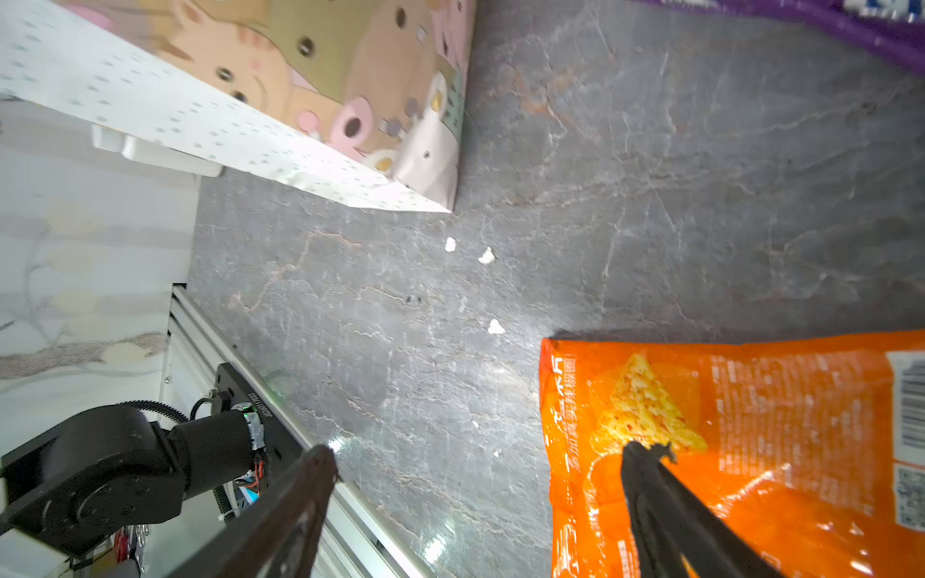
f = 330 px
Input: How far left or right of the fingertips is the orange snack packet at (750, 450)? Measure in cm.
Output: right: 10.0
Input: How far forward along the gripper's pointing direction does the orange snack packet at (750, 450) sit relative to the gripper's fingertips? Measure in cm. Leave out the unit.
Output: 1.6
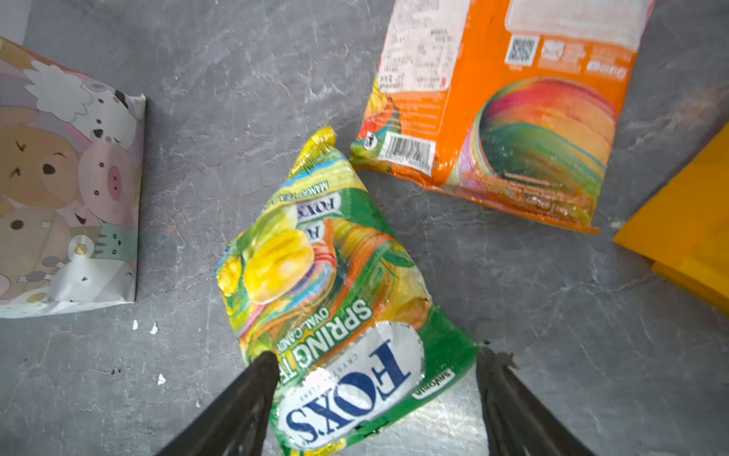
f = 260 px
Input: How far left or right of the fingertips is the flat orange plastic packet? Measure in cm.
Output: right: 6.7
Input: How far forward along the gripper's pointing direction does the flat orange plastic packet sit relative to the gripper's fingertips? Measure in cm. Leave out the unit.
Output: 6.6
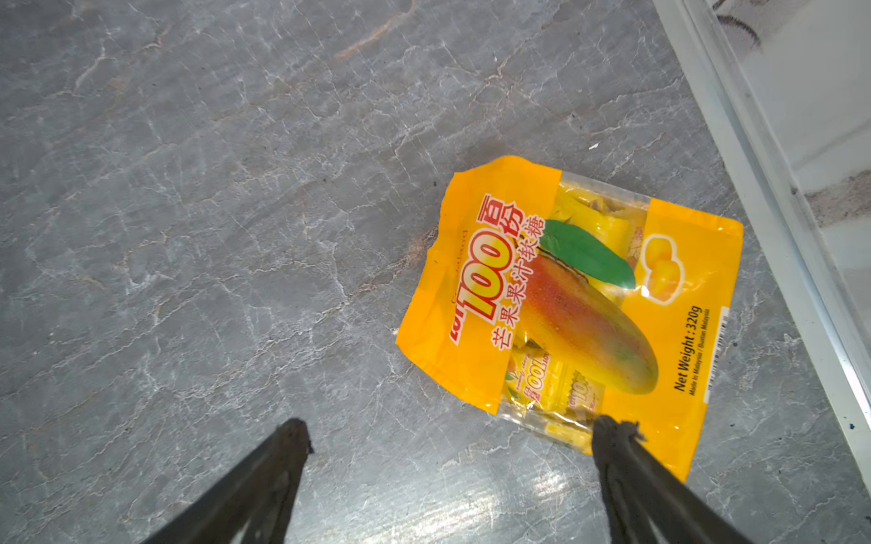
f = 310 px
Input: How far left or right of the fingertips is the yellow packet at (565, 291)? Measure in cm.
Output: right: 6.7
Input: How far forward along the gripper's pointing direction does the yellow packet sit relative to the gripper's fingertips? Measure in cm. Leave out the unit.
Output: 8.3
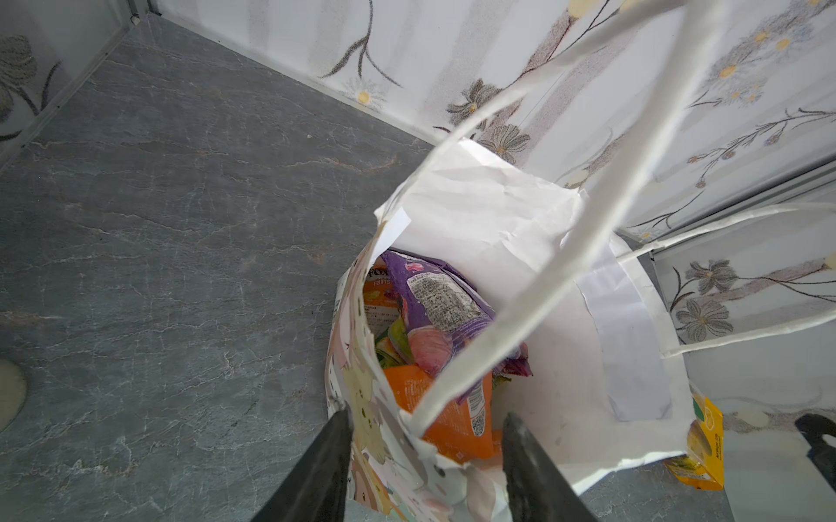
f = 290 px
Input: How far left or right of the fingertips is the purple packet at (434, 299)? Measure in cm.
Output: right: 0.8
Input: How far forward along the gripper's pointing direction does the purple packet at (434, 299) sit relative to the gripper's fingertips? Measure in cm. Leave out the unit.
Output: 13.9
